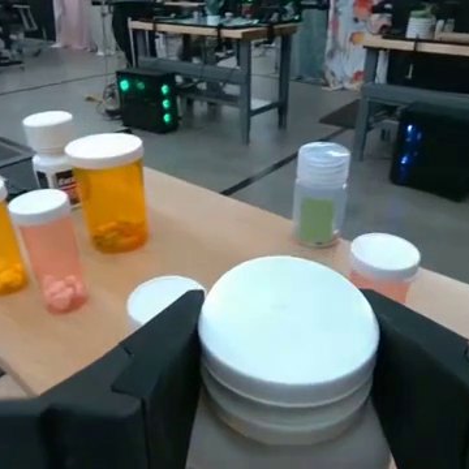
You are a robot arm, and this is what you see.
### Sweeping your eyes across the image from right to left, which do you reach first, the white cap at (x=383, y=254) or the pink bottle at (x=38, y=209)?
the white cap

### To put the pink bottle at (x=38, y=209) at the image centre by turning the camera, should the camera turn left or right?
left

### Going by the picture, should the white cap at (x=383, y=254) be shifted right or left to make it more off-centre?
right

